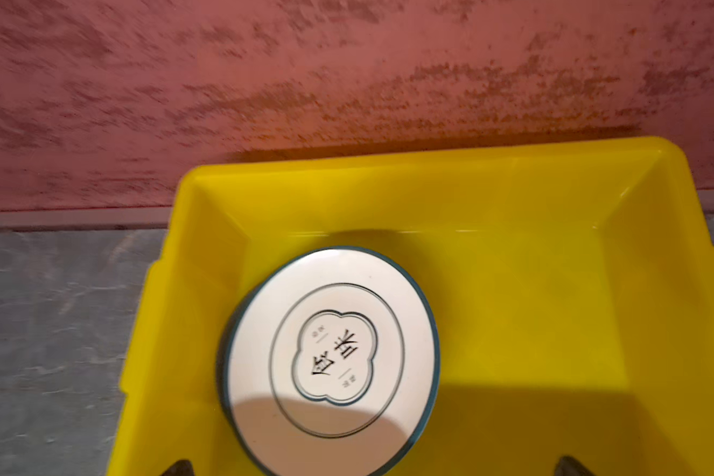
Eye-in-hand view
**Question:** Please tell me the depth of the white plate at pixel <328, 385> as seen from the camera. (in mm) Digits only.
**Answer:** 289

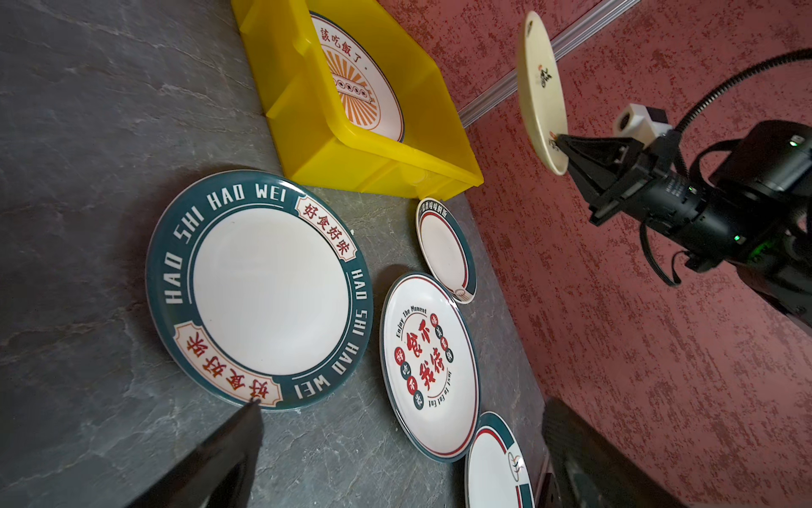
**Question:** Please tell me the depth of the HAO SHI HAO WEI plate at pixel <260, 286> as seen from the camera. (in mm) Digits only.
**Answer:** 226

